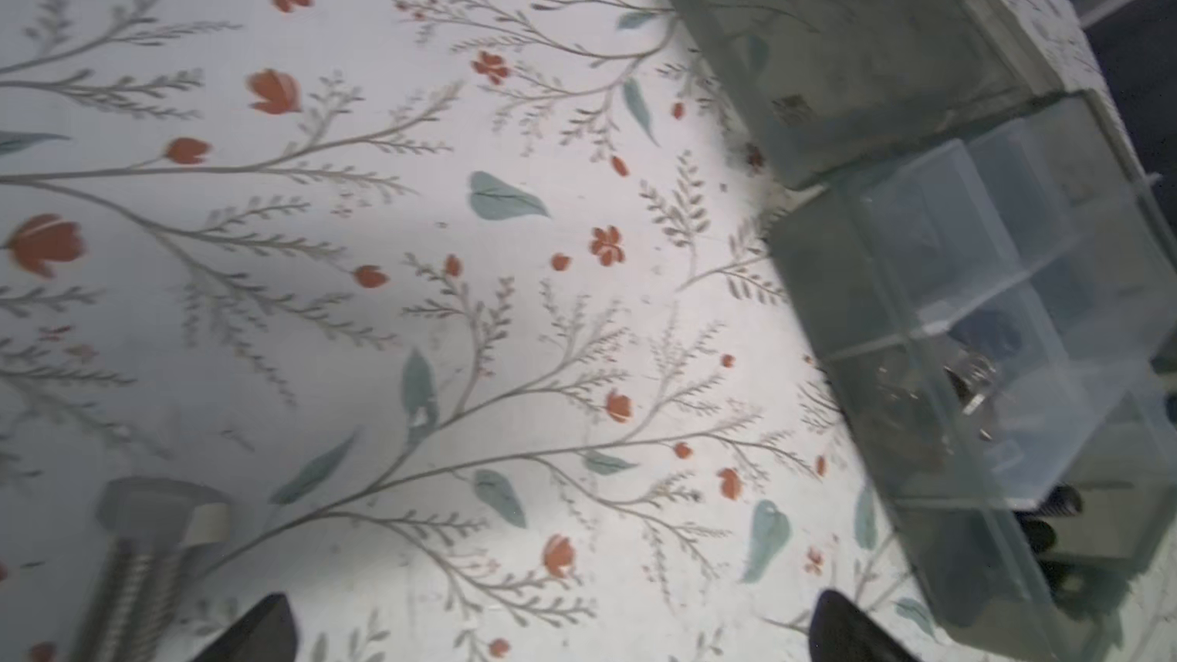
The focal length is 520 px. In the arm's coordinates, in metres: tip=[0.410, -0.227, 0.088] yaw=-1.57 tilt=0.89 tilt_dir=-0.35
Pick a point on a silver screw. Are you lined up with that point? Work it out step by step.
Silver screw: at (162, 516)
Where the gripper would land if lowered straight down: (452, 589)
Offset right in the image ≈ -0.071 m
Offset up in the image ≈ 0.018 m
Image right, in the arm's axes = (cos(yaw), sin(yaw)) = (cos(-1.57), sin(-1.57)) = (0.001, -1.000)
Image up, in the arm's axes = (-sin(yaw), cos(yaw)) = (1.000, 0.001)
Move = offset right · image right + offset up · image up = -0.071 · (0.001, -1.000) + 0.018 · (1.000, 0.001) = (0.018, 0.071) m
Target = tip + move = (0.410, -0.227) + (0.018, 0.071) = (0.428, -0.156) m
Distance to move = √(0.018² + 0.071²) = 0.073 m
Lined up (within 0.02 m)? 0.073 ≥ 0.02, so no
